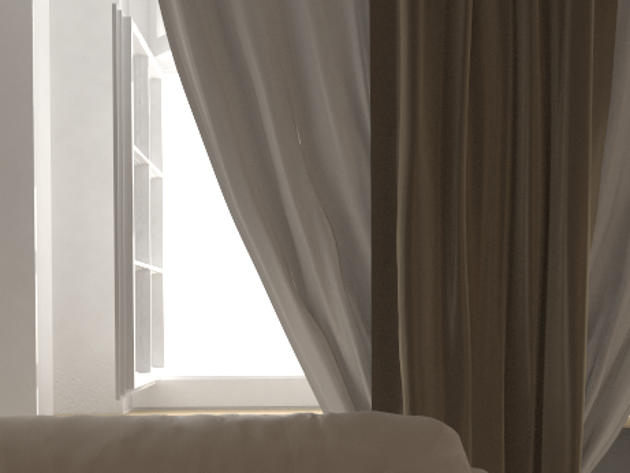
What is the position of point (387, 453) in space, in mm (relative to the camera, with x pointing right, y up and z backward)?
(120, -360, -1991)

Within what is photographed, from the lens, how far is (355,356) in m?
2.66

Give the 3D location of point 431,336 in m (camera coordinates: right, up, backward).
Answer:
(0.25, -0.21, -2.56)

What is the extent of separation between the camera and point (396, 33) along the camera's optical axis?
266 cm

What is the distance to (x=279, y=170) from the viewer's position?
2.69m

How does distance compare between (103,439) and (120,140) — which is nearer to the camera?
(103,439)

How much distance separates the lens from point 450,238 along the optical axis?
2.61 metres

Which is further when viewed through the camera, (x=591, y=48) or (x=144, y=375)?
(x=144, y=375)

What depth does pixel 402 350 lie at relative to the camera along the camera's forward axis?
2.53m

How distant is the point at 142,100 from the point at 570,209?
3.93 ft

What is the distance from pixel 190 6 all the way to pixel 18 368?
1.00 m

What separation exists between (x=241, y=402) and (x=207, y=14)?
4.03 ft

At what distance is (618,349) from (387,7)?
2.99ft

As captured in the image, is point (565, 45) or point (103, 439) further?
point (565, 45)

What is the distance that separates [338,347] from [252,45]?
69cm

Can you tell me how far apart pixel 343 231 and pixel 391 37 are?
437mm

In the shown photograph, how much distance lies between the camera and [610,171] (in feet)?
8.85

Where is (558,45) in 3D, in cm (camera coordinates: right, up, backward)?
(53, 41, -266)

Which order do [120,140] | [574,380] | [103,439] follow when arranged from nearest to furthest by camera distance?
[103,439] < [574,380] < [120,140]

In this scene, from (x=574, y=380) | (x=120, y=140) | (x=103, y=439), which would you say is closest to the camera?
(x=103, y=439)

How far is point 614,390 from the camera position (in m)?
2.68

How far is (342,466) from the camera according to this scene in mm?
1966

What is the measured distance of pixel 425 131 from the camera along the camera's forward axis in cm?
261
